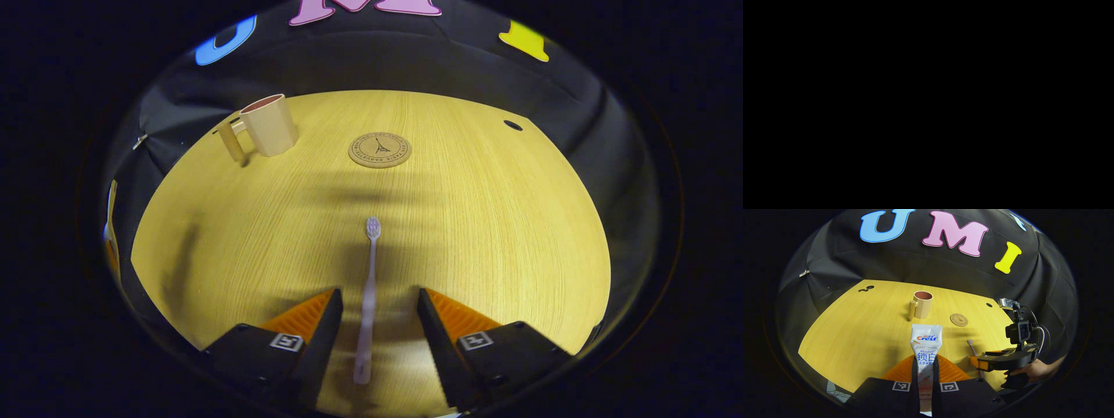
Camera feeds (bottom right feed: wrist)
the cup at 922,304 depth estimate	0.379 m
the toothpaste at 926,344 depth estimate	0.132 m
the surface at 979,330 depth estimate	0.427 m
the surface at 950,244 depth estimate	0.416 m
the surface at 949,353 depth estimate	0.308 m
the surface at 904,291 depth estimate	0.588 m
